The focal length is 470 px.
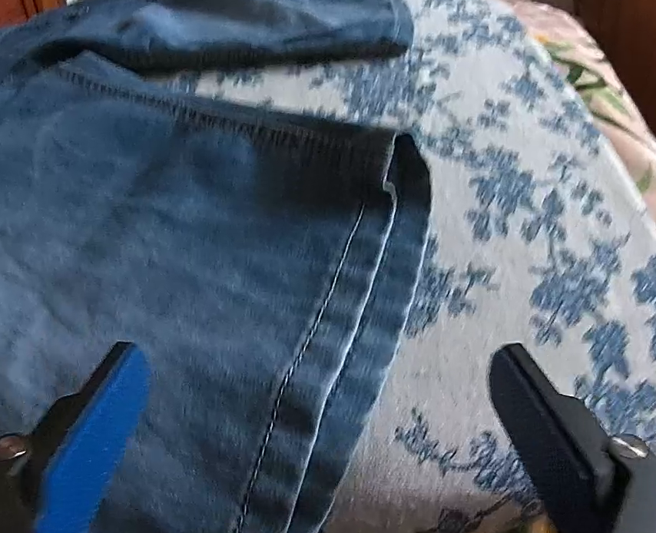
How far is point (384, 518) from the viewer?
0.432 feet

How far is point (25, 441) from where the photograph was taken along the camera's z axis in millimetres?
64

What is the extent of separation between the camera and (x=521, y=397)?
9.5 cm

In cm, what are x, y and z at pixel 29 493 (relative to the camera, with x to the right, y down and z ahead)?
(-4.3, 3.5, 5.4)

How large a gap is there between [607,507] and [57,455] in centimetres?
8.8

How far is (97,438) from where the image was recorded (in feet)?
0.252

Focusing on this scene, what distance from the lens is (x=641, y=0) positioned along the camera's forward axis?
1220 mm

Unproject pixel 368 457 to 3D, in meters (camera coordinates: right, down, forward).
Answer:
(0.013, 0.059, 0.139)

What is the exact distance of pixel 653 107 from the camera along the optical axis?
1274 millimetres

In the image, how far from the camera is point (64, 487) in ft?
0.202

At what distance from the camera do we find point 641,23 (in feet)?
4.106

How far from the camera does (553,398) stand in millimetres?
86

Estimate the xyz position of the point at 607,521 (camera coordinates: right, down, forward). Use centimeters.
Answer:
(4.4, 4.1, 5.8)
